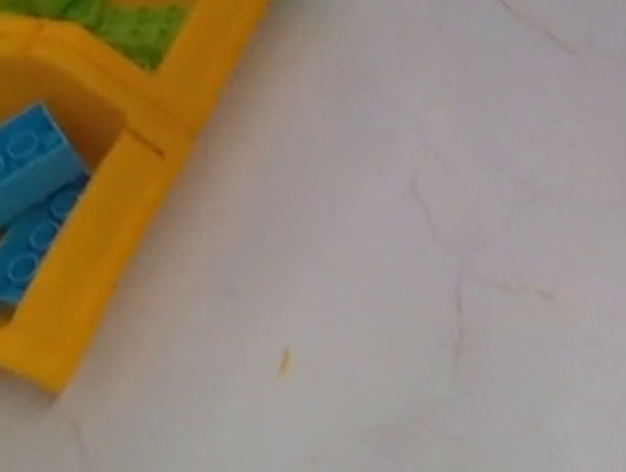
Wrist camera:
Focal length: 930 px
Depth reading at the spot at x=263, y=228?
40.5 cm
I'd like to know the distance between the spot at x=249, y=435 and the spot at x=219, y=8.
19.5 cm
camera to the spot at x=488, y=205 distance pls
38.2 cm
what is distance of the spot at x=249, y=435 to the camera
35.4 cm
